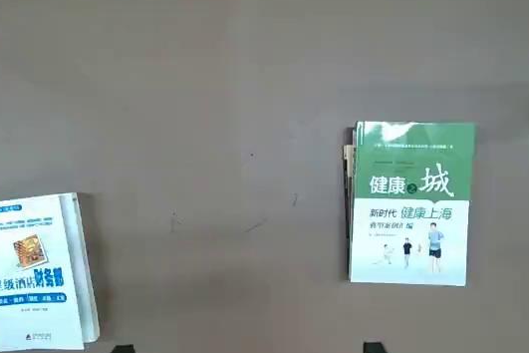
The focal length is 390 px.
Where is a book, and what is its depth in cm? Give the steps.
Location: (28, 240)
Edge pixels: (21, 199), (46, 348)
Size in pixels = sqrt((46 - 21)^2 + (348 - 199)^2) = 151 px
True size ≈ 23.4 cm
Distance = focal length * true size / size in pixels = 390 * 23.4 / 151 = 60.4 cm
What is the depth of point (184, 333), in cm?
62.7
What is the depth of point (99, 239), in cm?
61.6
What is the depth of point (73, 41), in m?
0.592
